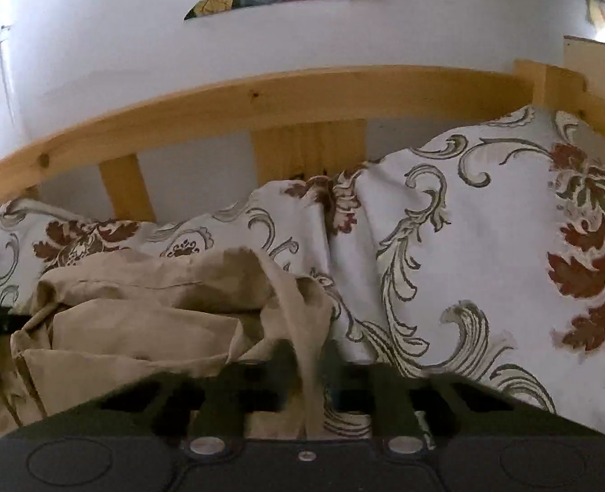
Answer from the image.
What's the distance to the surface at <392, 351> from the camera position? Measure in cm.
18.6
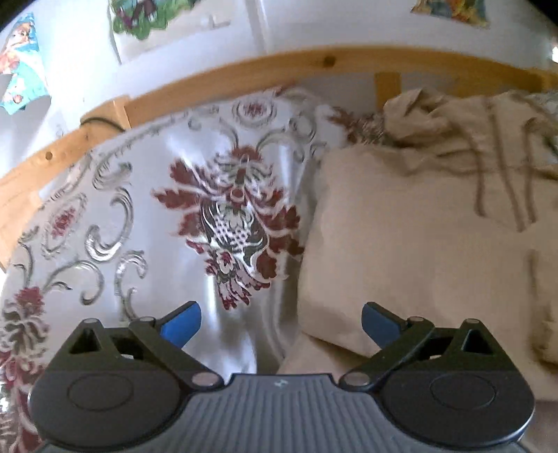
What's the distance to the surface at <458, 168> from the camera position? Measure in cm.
26.5
